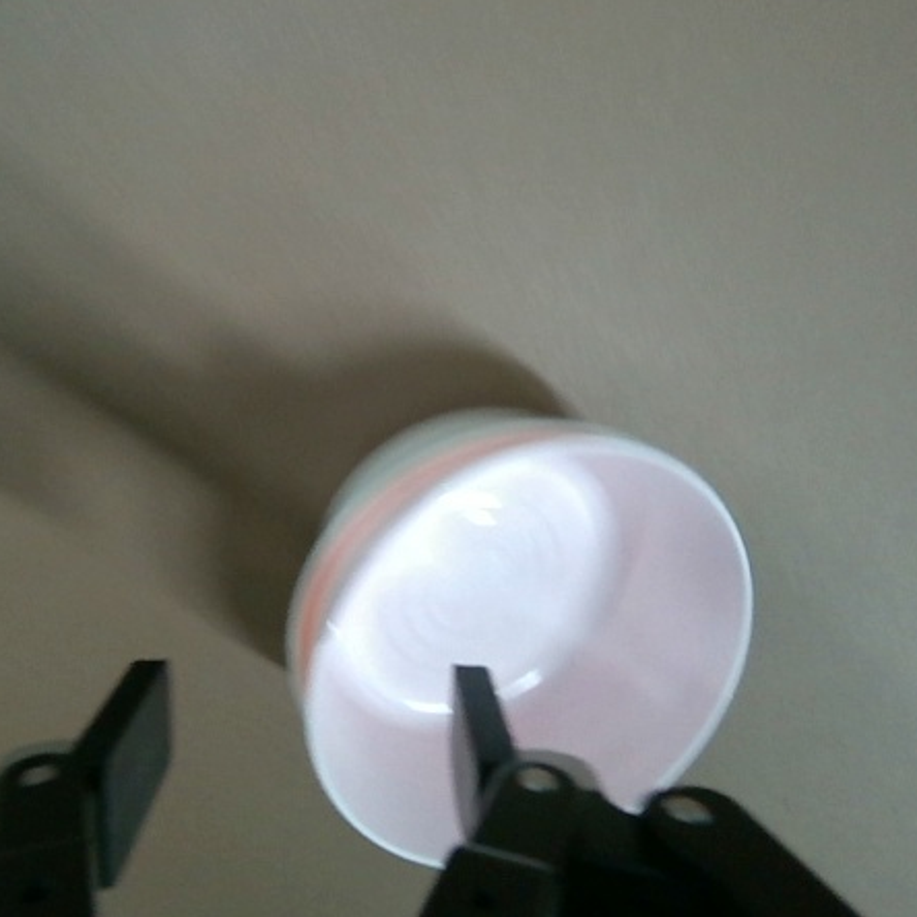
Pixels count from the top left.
### gripper to the white bowl at [376, 484]: go left or go right?
Right

### wrist cam says up or down from the gripper's centerline for the white bowl at [376, 484]?
Up

### what's the forward distance to the white bowl at [376, 484] from the fingertips along the tool axis
[cm] Round it.
5 cm

